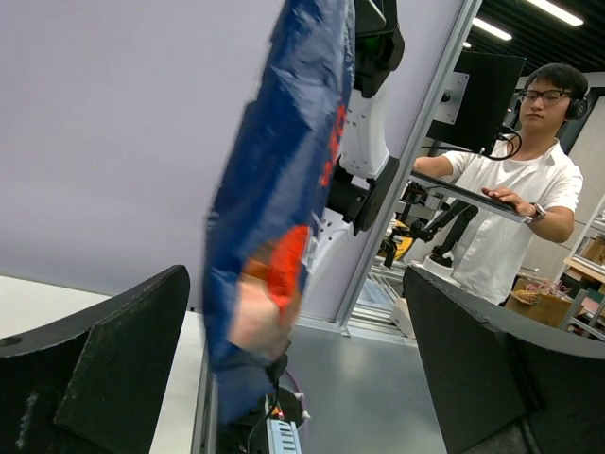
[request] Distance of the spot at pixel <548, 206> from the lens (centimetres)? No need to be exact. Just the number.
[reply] 113
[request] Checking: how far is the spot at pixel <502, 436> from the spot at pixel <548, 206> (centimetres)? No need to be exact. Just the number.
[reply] 127
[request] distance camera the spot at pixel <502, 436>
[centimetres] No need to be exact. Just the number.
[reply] 8
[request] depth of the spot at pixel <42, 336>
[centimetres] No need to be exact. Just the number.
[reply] 8
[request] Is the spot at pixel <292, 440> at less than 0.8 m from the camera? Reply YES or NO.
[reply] YES
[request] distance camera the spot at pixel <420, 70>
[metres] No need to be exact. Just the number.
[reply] 0.72
